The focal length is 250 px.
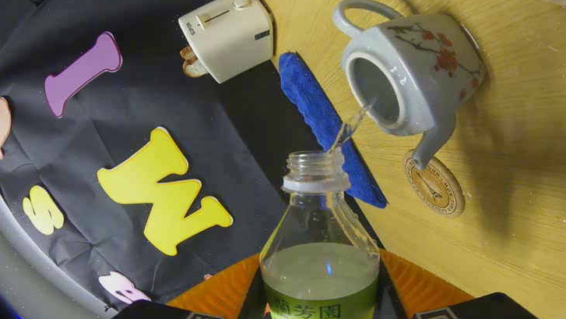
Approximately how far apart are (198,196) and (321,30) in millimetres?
508

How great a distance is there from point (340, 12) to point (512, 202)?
179mm

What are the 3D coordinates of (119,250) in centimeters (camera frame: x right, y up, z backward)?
(-53.1, -32.8, -60.7)

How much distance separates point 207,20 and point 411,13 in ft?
1.119

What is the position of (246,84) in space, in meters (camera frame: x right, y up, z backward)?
(-0.089, 0.196, -0.549)

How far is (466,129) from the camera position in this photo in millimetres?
131

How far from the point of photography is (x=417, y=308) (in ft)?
0.214

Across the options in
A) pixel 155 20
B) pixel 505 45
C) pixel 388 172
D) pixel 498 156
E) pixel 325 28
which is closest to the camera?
pixel 505 45

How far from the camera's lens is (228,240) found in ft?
2.065

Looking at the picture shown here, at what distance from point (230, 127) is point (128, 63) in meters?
0.335

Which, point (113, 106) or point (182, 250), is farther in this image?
point (182, 250)

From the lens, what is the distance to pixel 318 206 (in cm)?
10.0

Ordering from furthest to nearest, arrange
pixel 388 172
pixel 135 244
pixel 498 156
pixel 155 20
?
1. pixel 135 244
2. pixel 155 20
3. pixel 388 172
4. pixel 498 156

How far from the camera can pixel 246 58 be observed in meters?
0.451

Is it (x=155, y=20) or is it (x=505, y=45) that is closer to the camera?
(x=505, y=45)

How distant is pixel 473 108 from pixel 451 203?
131mm

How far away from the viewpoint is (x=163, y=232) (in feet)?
1.970

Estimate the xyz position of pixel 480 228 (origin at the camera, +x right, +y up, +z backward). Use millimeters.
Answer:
(185, -79, -171)

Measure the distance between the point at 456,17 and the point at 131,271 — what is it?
0.962 metres

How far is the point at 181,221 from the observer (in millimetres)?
598

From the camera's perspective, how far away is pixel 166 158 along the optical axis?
558 millimetres

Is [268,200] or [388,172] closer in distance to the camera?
[388,172]

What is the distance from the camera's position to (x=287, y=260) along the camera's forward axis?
0.318 feet
